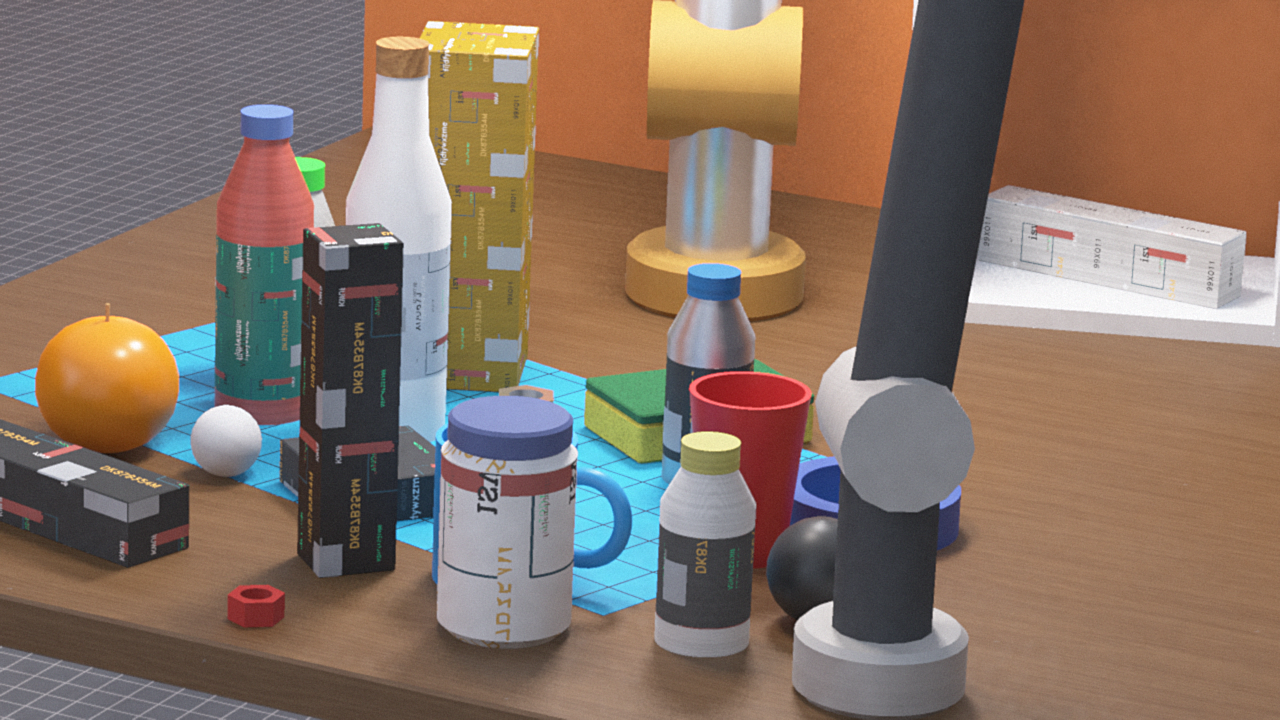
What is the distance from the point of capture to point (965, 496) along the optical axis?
2573 millimetres

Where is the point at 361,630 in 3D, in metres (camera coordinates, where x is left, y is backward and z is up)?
(0.143, -2.335, -0.139)

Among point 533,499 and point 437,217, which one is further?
point 437,217

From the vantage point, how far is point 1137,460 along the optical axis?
2.646 meters

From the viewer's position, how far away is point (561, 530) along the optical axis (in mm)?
2308

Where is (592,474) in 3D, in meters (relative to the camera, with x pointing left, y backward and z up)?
(0.025, -2.373, -0.060)

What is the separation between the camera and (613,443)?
2.627m

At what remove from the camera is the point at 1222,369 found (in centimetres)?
282.2

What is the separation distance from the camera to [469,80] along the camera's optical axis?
266.2 centimetres

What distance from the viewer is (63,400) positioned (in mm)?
2549

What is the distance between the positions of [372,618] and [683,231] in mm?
600

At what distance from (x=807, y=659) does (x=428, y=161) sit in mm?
467

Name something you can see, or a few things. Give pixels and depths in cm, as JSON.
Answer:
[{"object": "ball", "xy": [226, 441], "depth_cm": 253.0}, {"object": "jar", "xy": [507, 522], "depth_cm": 229.1}]

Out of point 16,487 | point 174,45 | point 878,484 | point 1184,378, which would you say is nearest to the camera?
point 878,484

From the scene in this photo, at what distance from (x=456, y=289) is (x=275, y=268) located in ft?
0.435

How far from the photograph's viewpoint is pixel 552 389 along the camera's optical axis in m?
2.729

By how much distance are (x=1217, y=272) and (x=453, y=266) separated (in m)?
0.516
